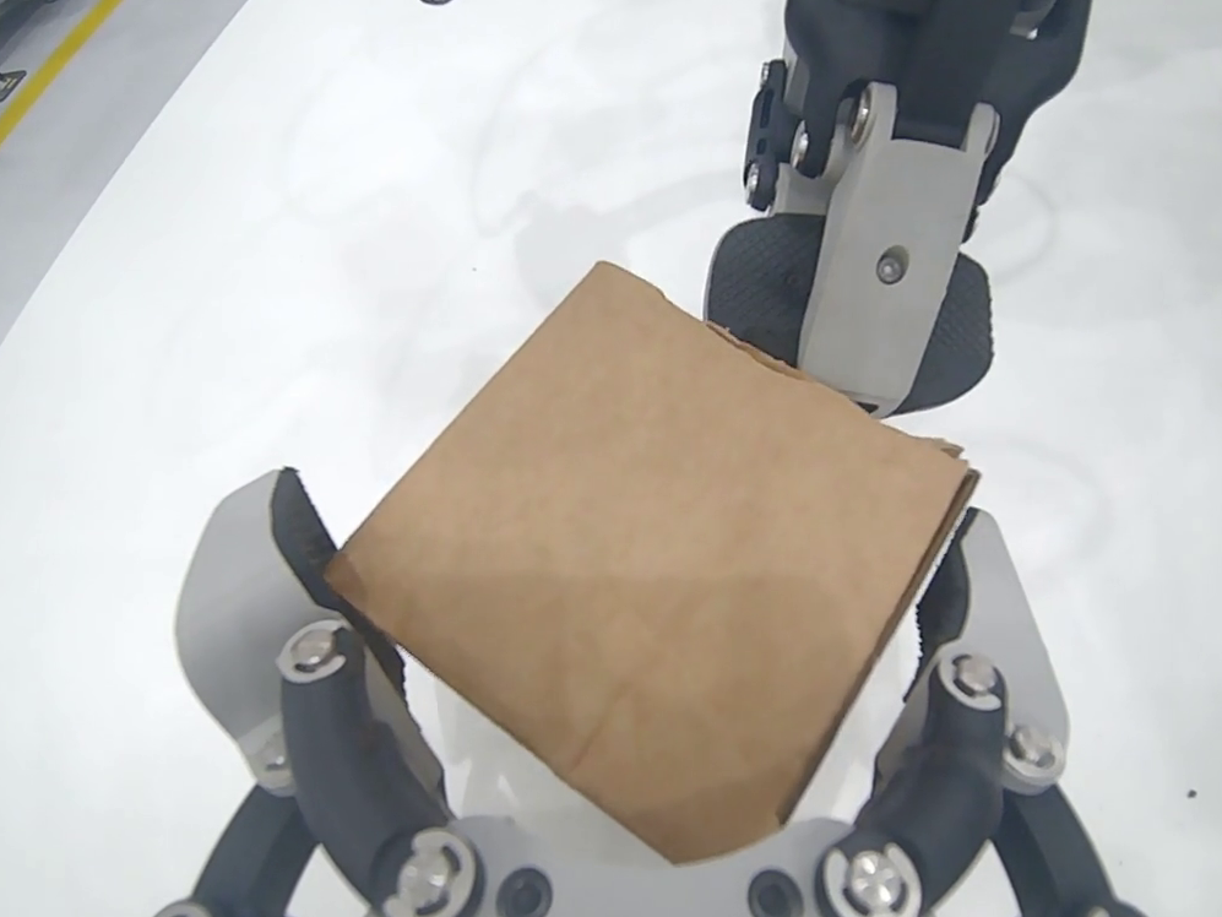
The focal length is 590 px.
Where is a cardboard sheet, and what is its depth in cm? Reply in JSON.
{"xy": [662, 554], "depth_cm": 9.3}
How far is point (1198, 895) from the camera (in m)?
0.138
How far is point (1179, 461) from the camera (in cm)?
18.9
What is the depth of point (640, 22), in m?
0.283
